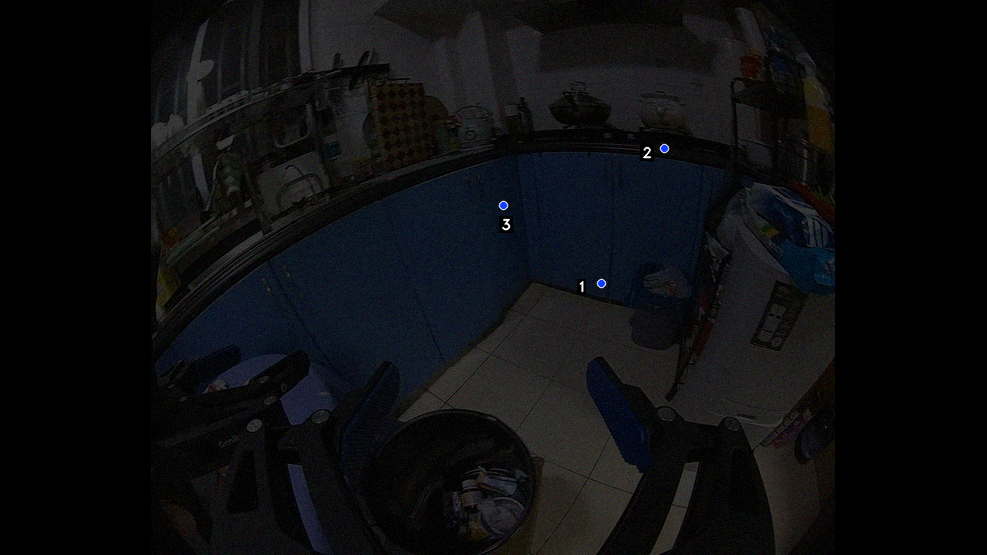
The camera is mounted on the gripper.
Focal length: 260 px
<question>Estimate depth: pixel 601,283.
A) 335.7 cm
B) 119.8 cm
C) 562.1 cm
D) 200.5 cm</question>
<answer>B</answer>
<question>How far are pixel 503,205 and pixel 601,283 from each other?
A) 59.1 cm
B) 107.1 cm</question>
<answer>A</answer>
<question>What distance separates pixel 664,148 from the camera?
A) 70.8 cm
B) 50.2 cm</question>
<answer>A</answer>
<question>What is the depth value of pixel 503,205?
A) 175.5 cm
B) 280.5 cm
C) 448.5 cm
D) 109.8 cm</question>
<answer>D</answer>
